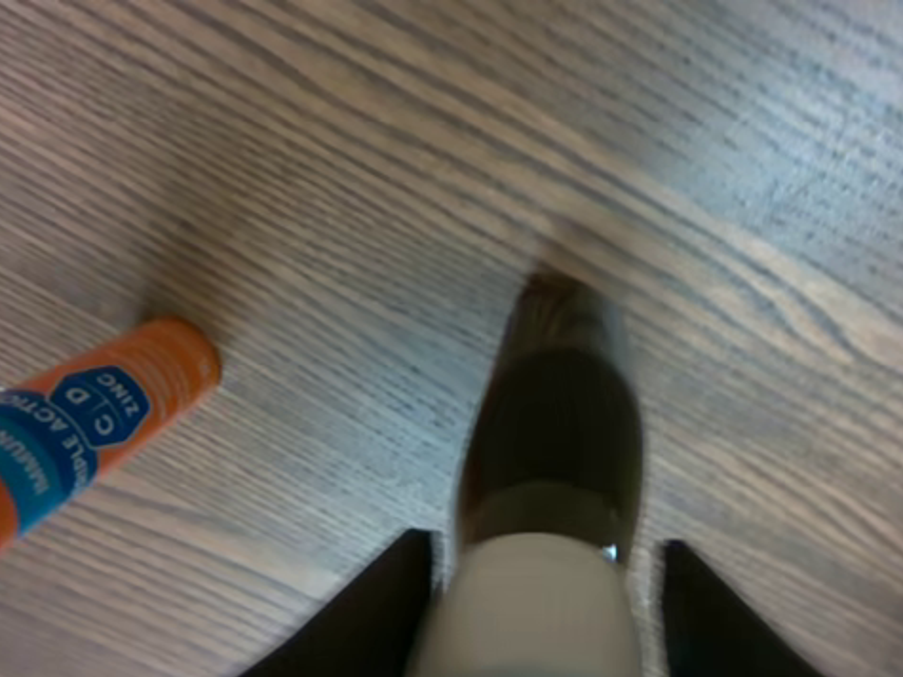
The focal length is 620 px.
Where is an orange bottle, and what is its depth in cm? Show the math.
Location: (33, 444)
Edges: (13, 388), (83, 485)
Apparent span = √((83 − 13)² + (485 − 388)²) = 120 px
Real span ≈ 2.6 cm
Distance = focal length × real span ÷ apparent span = 620 × 2.6 ÷ 120 = 13.4 cm
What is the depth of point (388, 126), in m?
0.153
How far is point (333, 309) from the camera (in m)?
0.172
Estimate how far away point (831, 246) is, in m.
0.154
